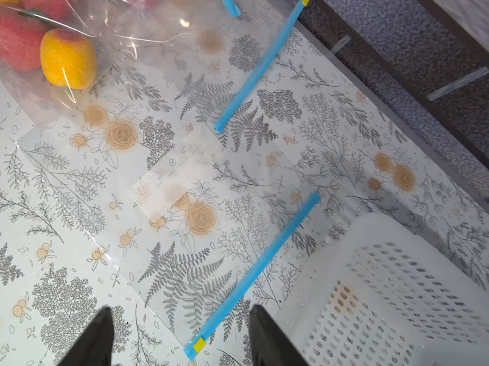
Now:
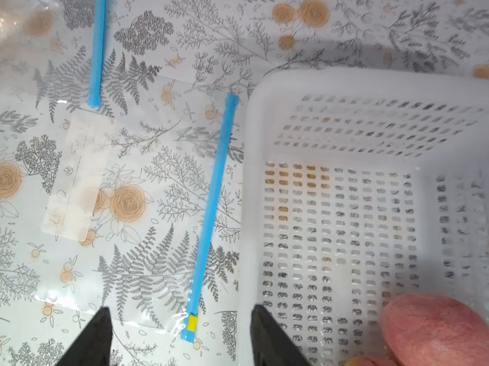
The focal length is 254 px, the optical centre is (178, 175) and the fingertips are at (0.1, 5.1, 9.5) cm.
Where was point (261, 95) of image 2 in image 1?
[365, 222]
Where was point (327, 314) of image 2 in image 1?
out of view
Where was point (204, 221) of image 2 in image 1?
[249, 272]
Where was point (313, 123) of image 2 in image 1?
[374, 261]
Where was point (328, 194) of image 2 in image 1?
[348, 318]
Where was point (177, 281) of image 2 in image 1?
[203, 303]
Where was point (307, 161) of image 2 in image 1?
[345, 281]
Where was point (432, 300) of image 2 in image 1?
out of view
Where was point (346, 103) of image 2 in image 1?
[412, 267]
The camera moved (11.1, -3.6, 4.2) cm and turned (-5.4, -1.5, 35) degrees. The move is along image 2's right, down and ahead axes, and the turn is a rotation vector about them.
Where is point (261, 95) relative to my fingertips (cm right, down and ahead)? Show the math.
Match in image 1: (365, 222)
Lens distortion: small
Corrected for the turn = (365, 222) rotated by (5.4, 1.5, -35) degrees = (362, 79)
Shift in x = 362 - 261 = 101 px
Pixels from centre = 362 - 178 = 184 px
Depth = (focal length * move right - pixels from centre * move ahead) / shift = (254 * 11.1 - 184 * 4.2) / 101 = (2819.4 - 772.8) / 101 = 2046.6 / 101 = 20.3 cm
Right of the camera ≈ 6.7 cm
Down from the camera ≈ -6.0 cm
Offset = (right, down, depth) - fingertips = (6.7, -6.0, 20.3) - (0.1, 5.1, 9.5) = (6.6, -11.1, 10.8) cm
Between the fingers? no
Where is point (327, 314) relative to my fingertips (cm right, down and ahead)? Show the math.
Match in image 1: out of view, so can't triangulate
Depth by eye ≈ 27.3 cm
Right of the camera ≈ 16.0 cm
Down from the camera ≈ 13.9 cm
Offset = (right, down, depth) - fingertips = (16.0, 13.9, 27.3) - (0.1, 5.1, 9.5) = (15.9, 8.8, 17.8) cm
Between the fingers? no
